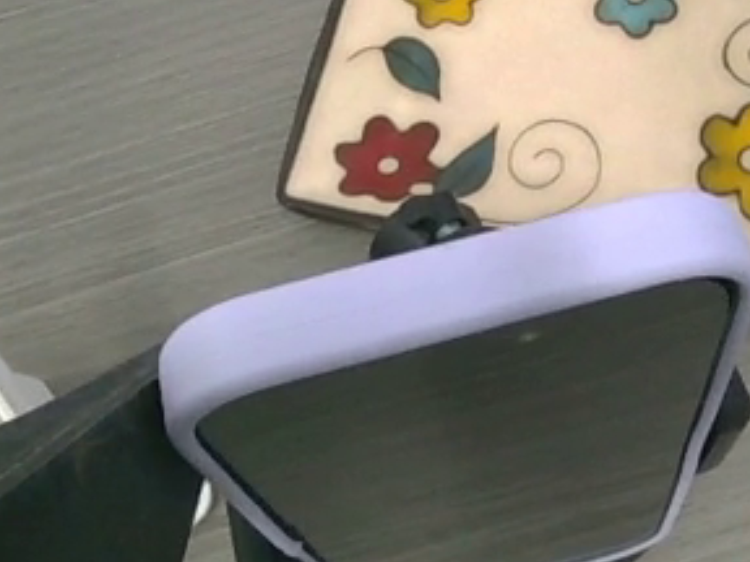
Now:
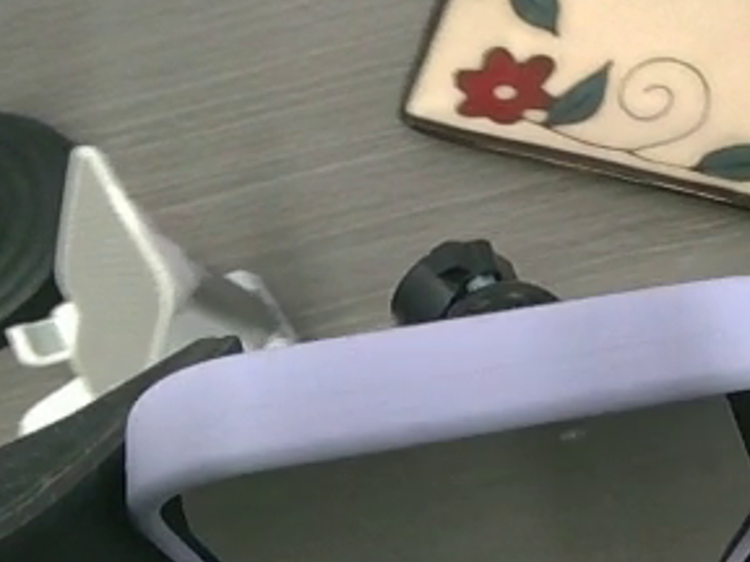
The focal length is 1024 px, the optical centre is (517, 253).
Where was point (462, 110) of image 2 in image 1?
[344, 188]
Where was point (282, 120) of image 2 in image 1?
[153, 204]
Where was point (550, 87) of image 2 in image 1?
[436, 157]
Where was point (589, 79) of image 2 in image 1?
[476, 146]
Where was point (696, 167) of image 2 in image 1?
hidden
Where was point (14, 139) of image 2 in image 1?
out of view
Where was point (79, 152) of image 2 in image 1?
out of view
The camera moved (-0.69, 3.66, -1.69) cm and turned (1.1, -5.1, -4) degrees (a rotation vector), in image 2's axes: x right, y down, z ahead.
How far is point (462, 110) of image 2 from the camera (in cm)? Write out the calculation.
Match in image 1: (344, 188)
Lens distortion: small
Without the rotation = (344, 188) rotated by (-1.1, 5.1, 4) degrees = (441, 200)
Shift in y = 200 - 110 = 90 px
Pixels from centre = 200 - 253 = -53 px
Depth = (focal length * move down - pixels from centre * move ahead) / shift = (1024 * 3.66 - (-53) * (-1.69)) / 90 = (3747.84 - 89.57) / 90 = 3658.27 / 90 = 40.6 cm
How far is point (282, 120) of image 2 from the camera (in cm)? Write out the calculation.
Match in image 1: (153, 204)
Lens distortion: small
Without the rotation = (153, 204) rotated by (-1.1, 5.1, 4) degrees = (256, 203)
Shift in y = 203 - 120 = 83 px
Pixels from centre = 203 - 253 = -50 px
Depth = (focal length * move down - pixels from centre * move ahead) / shift = (1024 * 3.66 - (-50) * (-1.69)) / 83 = (3747.84 - 84.5) / 83 = 3663.34 / 83 = 44.1 cm
